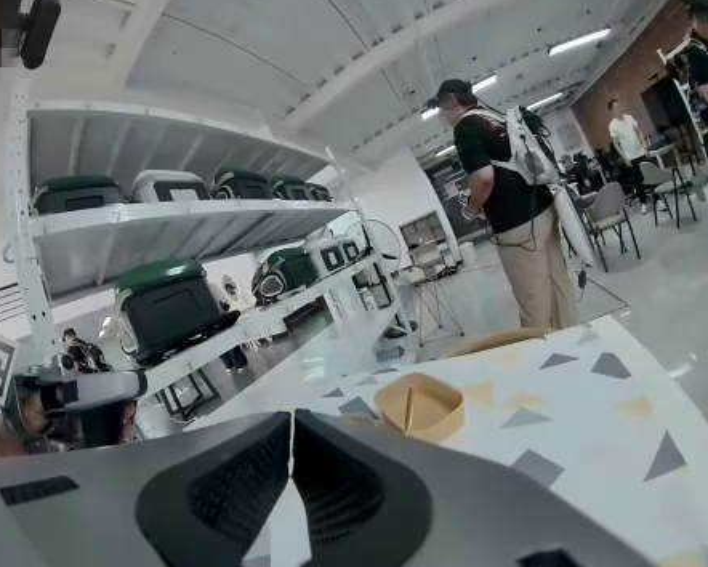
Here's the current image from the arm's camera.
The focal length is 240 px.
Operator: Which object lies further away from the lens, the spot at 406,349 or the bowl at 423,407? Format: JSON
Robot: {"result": "spot at 406,349"}
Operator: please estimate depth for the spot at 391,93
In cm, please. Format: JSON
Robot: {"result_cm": 291.4}
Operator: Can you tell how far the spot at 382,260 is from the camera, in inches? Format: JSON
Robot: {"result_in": 77.6}
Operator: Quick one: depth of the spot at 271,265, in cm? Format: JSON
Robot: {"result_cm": 115.0}
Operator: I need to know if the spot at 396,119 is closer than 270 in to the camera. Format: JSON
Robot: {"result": true}
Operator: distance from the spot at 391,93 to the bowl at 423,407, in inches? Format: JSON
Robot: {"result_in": 149.0}
